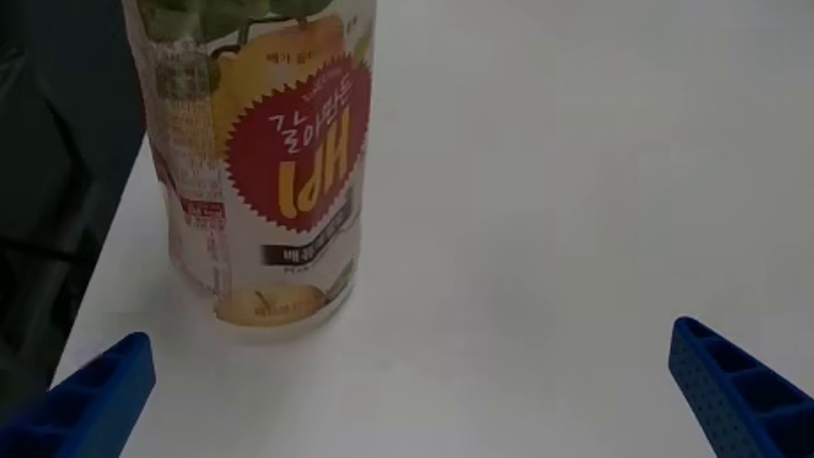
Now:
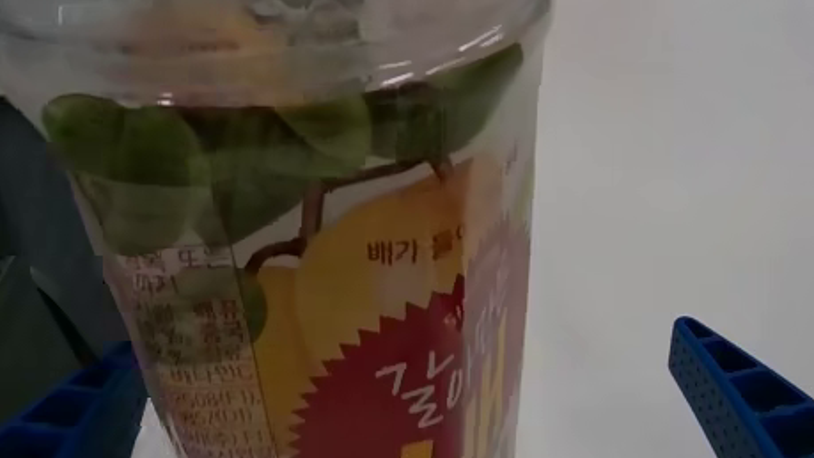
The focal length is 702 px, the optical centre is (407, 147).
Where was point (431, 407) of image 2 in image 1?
[295, 142]
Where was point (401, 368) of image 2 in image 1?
[281, 118]
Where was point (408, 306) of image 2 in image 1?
[285, 85]
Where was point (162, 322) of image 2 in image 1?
[170, 75]
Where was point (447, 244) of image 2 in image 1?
[304, 58]
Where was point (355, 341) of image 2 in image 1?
[259, 100]
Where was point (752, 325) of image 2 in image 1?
[560, 177]
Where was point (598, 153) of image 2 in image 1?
[495, 44]
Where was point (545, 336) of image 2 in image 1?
[415, 162]
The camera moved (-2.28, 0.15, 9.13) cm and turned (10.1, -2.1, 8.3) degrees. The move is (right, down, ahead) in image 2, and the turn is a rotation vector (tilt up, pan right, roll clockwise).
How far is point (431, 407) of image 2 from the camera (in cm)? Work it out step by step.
Match in image 1: (295, 142)
Lens distortion: small
Corrected for the turn = (295, 142) rotated by (-10.1, 2.1, -8.3) degrees = (329, 281)
Shift in y = 281 − 407 = -126 px
Pixels from centre = 281 − 147 = 134 px
Depth = (focal length × move down − pixels from centre × move ahead) / shift = (702 × 0.15 − 134 × 9.13) / (-126) = (105.3 − 1223.42) / (-126) = -1118.12 / (-126) = 8.9 cm
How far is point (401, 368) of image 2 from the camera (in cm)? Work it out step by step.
Match in image 1: (281, 118)
Lens distortion: small
Corrected for the turn = (281, 118) rotated by (-10.1, 2.1, -8.3) degrees = (312, 259)
Shift in y = 259 − 368 = -109 px
Pixels from centre = 259 − 147 = 112 px
Depth = (focal length × move down − pixels from centre × move ahead) / shift = (702 × 0.15 − 112 × 9.13) / (-109) = (105.3 − 1022.56) / (-109) = -917.26 / (-109) = 8.4 cm
